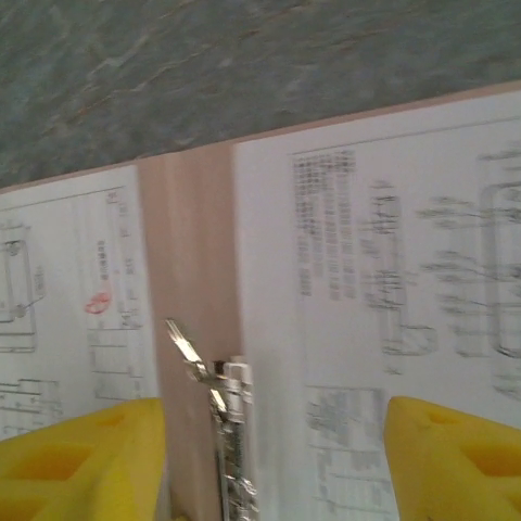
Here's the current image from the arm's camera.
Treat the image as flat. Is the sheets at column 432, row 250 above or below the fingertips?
above
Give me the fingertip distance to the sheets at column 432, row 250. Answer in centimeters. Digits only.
10.7
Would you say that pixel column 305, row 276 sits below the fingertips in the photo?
no
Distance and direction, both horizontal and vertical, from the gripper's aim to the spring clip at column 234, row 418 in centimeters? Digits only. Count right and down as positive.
-2.0, 9.1
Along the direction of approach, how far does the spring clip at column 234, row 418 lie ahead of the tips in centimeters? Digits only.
8.5
